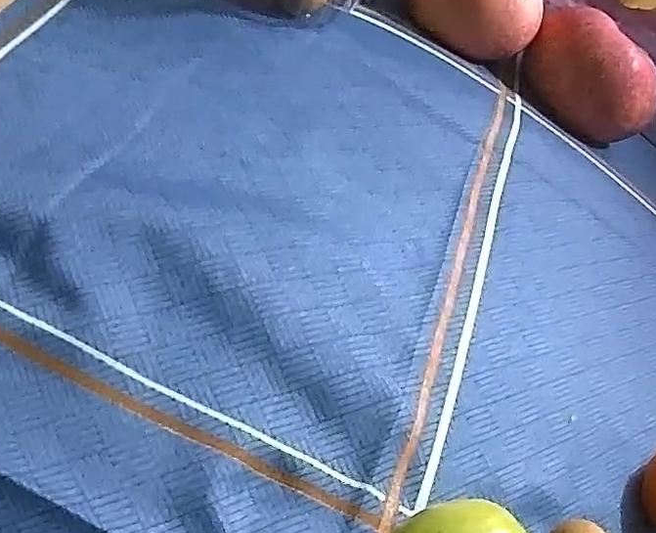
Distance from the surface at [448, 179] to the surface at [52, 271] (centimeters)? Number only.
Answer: 15.8
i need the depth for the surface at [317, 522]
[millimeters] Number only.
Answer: 151
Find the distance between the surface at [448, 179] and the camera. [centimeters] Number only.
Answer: 24.7
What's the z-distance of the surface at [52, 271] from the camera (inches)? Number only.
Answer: 6.3
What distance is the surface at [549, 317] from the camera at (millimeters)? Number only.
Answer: 229
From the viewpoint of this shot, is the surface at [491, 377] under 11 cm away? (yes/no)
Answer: no
